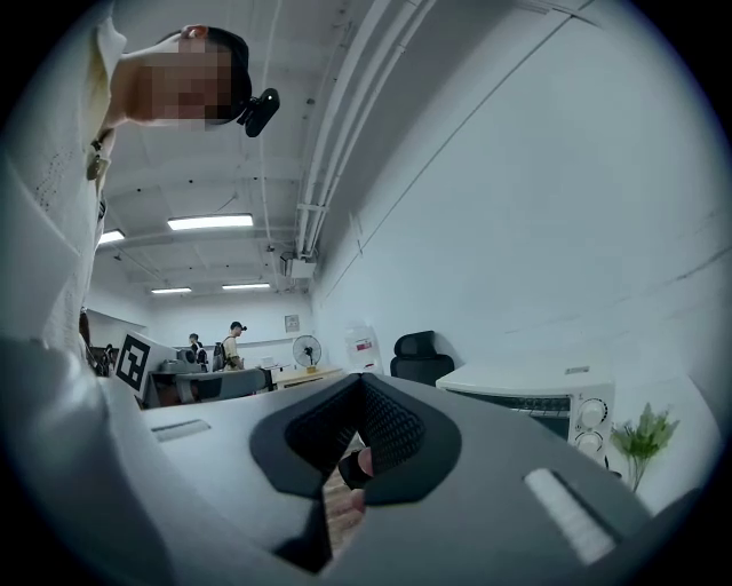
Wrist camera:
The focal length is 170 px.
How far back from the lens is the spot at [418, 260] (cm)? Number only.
120.1
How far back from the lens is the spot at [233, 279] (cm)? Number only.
425.5
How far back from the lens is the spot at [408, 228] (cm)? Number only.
127.6
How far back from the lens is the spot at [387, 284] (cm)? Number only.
157.2
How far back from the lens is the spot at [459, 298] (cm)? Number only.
90.2
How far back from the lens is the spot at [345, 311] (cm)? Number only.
254.2
